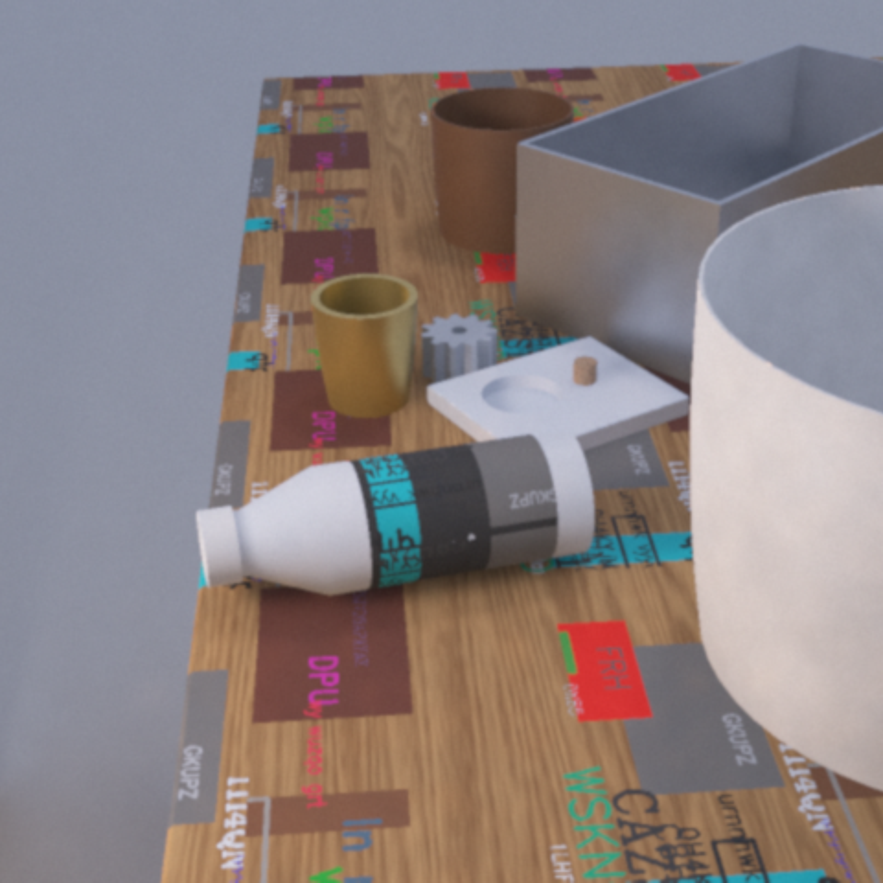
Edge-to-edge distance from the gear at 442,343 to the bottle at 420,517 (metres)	0.118
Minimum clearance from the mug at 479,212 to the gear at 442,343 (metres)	0.103
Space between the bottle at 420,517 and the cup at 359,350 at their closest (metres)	0.098
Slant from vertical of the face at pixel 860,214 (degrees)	0
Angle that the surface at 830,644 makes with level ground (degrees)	84
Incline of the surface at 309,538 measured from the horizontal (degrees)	64
